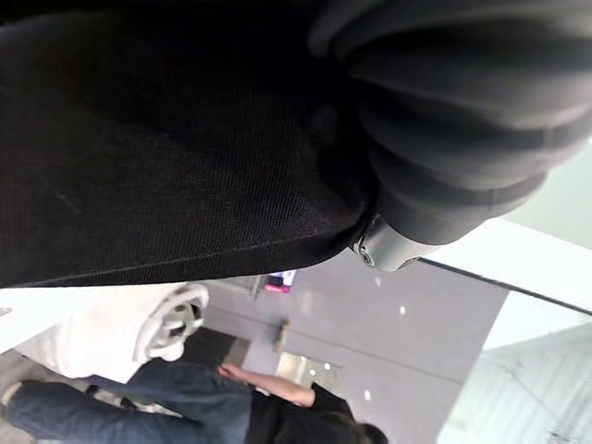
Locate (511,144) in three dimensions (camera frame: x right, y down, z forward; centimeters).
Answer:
(4.3, -1.8, 5.7)

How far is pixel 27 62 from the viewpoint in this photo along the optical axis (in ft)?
0.266

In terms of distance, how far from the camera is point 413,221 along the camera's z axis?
0.270 ft

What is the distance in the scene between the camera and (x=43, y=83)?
0.280 ft

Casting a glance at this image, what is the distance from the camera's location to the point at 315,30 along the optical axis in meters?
0.062

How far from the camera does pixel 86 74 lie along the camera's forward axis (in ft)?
0.287

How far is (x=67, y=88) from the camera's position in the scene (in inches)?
3.43

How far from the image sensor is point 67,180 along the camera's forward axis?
8.9cm

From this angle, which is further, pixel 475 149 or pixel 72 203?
pixel 72 203

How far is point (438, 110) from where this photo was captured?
0.195 ft

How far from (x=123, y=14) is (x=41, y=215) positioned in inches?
2.66

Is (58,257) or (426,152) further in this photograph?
(58,257)

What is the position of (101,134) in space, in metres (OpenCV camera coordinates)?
(-0.064, -0.030, 0.089)

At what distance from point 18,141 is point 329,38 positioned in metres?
0.091

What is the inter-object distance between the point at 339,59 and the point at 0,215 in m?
0.104

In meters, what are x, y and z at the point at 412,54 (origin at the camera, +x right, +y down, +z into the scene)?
(0.021, -0.034, 0.054)

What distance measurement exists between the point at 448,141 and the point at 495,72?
0.051 ft

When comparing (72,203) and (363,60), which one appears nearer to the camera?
(363,60)

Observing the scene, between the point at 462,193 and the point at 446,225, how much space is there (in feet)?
0.040

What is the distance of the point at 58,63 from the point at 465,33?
0.368 ft

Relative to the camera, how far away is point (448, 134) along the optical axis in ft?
0.200
